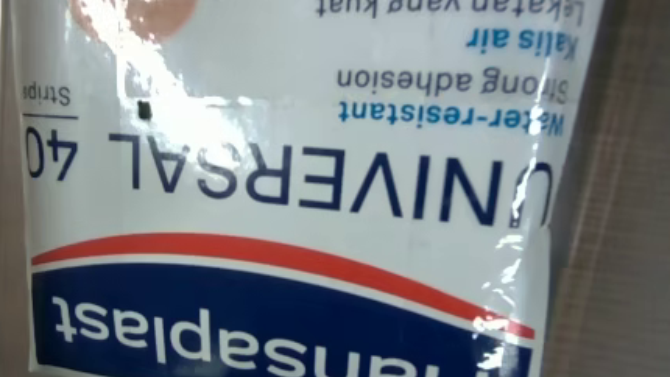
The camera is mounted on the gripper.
sensor-to-spot at pixel <324, 268> distance	7.2 centimeters
more remote of the spot at pixel <581, 187> and the spot at pixel <97, 111>	the spot at pixel <581, 187>
range the spot at pixel <248, 304> to the spot at pixel <581, 187>	10.3 centimeters
distance between the spot at pixel <169, 167> and the spot at pixel <102, 254>	1.7 centimeters
